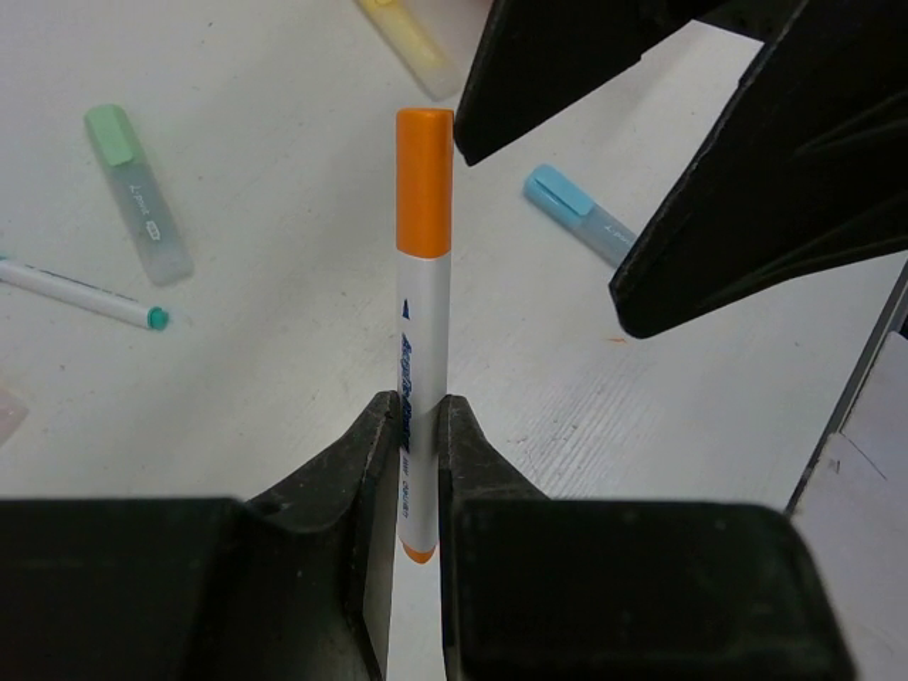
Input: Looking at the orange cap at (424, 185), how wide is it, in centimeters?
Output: Close to 1.1 centimeters.
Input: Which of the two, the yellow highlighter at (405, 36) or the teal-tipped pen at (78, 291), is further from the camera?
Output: Probably the yellow highlighter.
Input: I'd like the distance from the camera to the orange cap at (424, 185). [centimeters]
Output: About 11.7 centimeters.
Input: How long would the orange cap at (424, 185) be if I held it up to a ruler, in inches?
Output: It comes to about 1.2 inches.
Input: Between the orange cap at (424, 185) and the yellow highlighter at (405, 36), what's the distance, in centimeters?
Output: My estimate is 31.6 centimeters.
